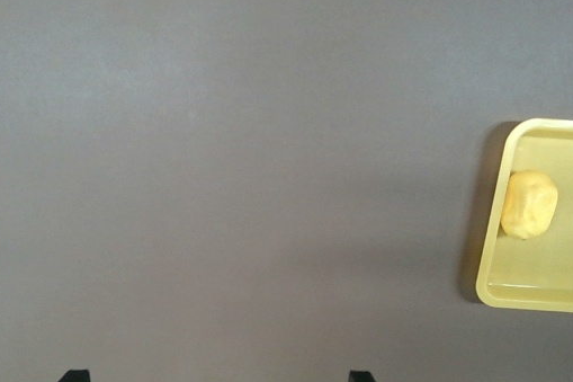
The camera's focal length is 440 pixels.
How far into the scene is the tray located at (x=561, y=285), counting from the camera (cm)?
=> About 63.8 cm
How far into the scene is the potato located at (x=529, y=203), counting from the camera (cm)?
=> About 56.6 cm
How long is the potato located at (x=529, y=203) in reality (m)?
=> About 0.092 m
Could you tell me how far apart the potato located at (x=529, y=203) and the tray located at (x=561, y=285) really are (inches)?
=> About 6.6 in
